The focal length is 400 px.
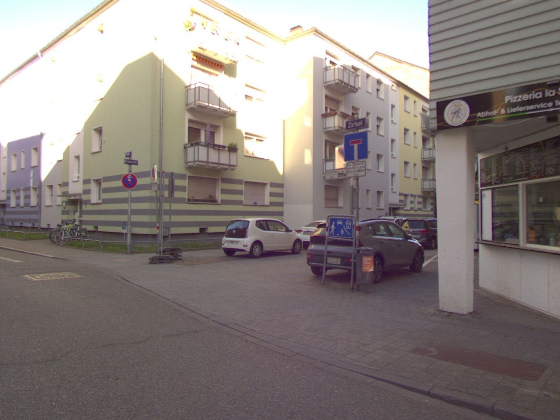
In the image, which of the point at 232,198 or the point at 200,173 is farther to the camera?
the point at 232,198

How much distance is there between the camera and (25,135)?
94.6 feet

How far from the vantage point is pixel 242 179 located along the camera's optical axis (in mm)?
22068

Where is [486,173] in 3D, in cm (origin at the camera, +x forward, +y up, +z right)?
(5519, 495, 2861)

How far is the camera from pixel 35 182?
27.3 metres

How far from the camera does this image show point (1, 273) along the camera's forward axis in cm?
1015

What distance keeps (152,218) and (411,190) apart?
2403 centimetres

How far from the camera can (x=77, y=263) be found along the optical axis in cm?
1315

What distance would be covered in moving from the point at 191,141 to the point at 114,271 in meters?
8.99

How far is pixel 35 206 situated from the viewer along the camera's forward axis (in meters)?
28.1

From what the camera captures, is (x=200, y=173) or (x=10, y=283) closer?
(x=10, y=283)

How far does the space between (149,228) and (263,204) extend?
7.83m

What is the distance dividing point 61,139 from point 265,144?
12.8 metres

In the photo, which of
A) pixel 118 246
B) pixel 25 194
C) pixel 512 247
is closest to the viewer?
pixel 512 247

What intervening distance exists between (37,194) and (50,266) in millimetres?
18382

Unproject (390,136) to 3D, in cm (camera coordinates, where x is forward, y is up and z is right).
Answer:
(3169, 575, 886)

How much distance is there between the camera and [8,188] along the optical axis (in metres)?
31.2

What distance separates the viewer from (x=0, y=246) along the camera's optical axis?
65.4 ft

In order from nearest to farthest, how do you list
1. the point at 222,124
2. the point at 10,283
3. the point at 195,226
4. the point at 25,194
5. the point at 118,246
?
the point at 10,283, the point at 118,246, the point at 195,226, the point at 222,124, the point at 25,194

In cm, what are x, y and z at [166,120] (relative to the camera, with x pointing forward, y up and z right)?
(1836, 408, -530)

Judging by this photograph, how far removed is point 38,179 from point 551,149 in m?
29.5

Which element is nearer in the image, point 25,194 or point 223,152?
point 223,152

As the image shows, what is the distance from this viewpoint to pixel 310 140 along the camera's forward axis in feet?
77.1
